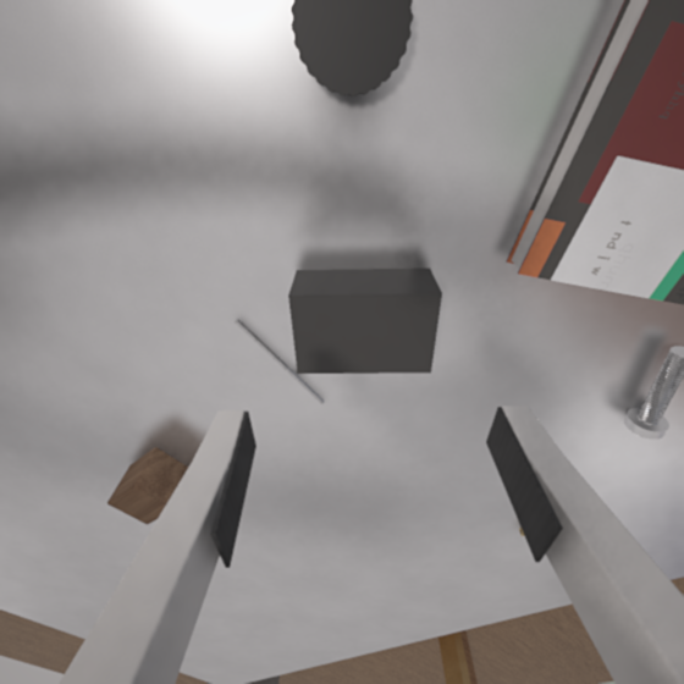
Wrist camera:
What is the direct line distance between the block seen at <364, 320> and the bolt seen at <658, 398>?
1. 20 centimeters
2. 66 centimeters
3. 37 centimeters
4. 120 centimeters
Answer: 1
In this picture, how far from the camera is the cap seen at <351, 40>?
1. 21 centimeters
2. 14 centimeters
3. 32 centimeters
Answer: 2
Let me know the depth of the cube seen at <148, 486>.
1. 27 centimeters
2. 43 centimeters
Answer: 1
